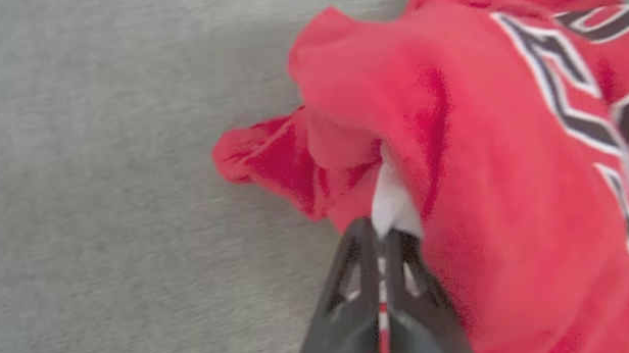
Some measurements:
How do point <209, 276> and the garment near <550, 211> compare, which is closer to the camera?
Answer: The garment near <550, 211>.
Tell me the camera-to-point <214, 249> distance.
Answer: About 20.9 centimetres.
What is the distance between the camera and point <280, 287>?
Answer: About 20.8 centimetres.
